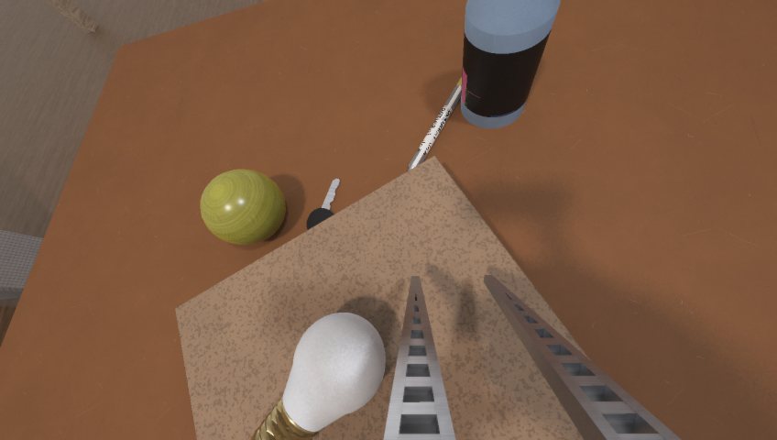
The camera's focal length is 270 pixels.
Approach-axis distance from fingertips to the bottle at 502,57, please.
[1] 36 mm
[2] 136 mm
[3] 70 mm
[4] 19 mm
[3]
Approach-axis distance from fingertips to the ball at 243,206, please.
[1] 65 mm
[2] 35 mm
[1]
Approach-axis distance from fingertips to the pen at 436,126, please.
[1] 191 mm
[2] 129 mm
[2]
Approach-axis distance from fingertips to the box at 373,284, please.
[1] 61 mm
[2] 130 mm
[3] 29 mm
[3]
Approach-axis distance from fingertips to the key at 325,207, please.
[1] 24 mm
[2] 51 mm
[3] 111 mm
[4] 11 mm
[3]
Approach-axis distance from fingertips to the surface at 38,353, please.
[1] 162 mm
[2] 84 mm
[2]
